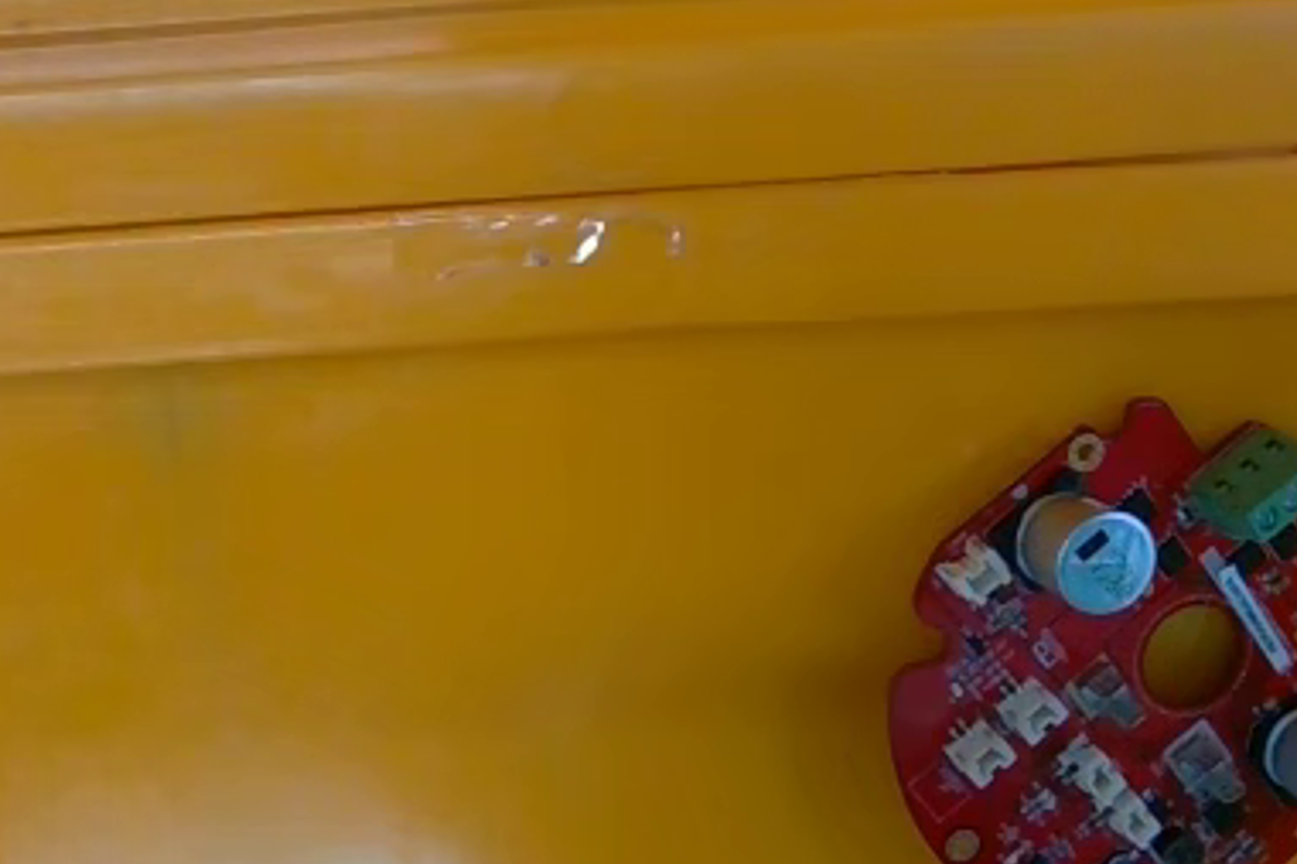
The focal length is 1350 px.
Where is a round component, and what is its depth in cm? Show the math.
Position in the image: (1090, 558)
Endpoints: (1020, 534), (1152, 578)
Size in the image = sqrt((1152 - 1020)^2 + (578 - 534)^2) = 139 px
Actual size: about 2.0 cm
Distance from the camera = focal length * actual size / size in the image = 1350 * 2.0 / 139 = 19.4 cm
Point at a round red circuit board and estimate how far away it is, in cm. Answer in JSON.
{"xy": [1035, 756], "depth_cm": 22.3}
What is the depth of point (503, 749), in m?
0.236
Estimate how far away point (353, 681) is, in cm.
23.2
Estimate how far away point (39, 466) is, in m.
0.219
